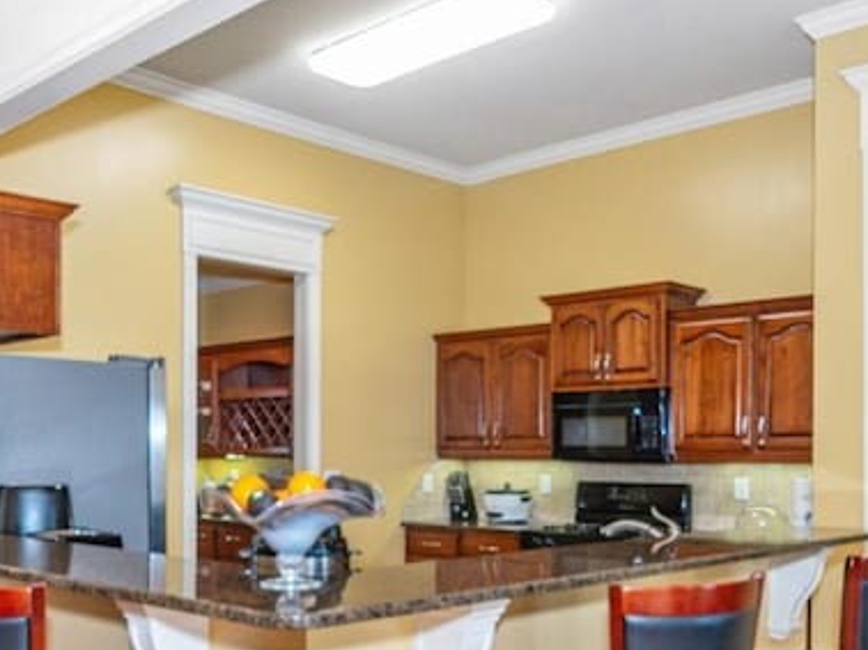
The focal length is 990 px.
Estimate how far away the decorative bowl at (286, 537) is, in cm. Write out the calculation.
Edge pixels: (207, 494), (380, 494)
Actual span ≈ 31.9 cm
Span in the image = 380 − 207 = 173 px
Distance = focal length × actual span ÷ span in the image = 990 × 31.9 ÷ 173 = 182.5 cm
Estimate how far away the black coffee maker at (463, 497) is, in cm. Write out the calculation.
Edge pixels: (457, 469), (464, 524)
Actual span ≈ 34.3 cm
Span in the image = √((464 − 457)² + (524 − 469)²) = 55 px
Distance = focal length × actual span ÷ span in the image = 990 × 34.3 ÷ 55 = 617.4 cm
